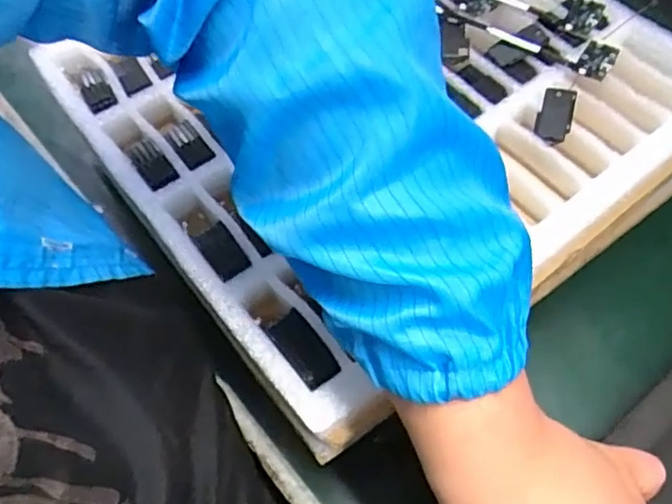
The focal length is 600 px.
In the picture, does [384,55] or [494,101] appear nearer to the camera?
[384,55]

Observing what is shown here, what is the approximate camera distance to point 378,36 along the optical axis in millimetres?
192

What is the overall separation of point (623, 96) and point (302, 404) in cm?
27.2

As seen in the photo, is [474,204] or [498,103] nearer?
[474,204]

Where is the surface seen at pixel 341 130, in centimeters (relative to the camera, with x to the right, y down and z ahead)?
(0.2, -4.0, 19.6)

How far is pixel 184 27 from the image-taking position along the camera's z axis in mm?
207

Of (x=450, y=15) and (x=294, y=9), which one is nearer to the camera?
(x=294, y=9)

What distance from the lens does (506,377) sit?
0.724ft

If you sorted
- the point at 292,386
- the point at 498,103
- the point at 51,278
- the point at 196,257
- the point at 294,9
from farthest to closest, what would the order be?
the point at 498,103
the point at 196,257
the point at 292,386
the point at 51,278
the point at 294,9

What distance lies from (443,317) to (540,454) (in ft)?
0.234

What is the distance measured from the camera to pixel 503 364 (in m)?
0.219

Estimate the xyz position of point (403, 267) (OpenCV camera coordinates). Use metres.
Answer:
(0.024, 0.005, 0.208)

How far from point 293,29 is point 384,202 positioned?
0.063 metres

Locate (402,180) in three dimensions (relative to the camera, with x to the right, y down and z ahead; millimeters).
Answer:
(23, -25, 204)

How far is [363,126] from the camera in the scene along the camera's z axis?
7.70 inches

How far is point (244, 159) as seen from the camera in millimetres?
216

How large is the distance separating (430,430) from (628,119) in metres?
0.245

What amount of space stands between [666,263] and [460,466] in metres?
0.287

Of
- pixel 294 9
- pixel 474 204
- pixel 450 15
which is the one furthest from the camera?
pixel 450 15

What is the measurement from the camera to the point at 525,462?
0.735 feet

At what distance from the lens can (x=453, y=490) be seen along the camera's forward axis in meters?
0.230

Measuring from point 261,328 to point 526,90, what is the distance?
0.225 meters

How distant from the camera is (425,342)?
0.211 metres
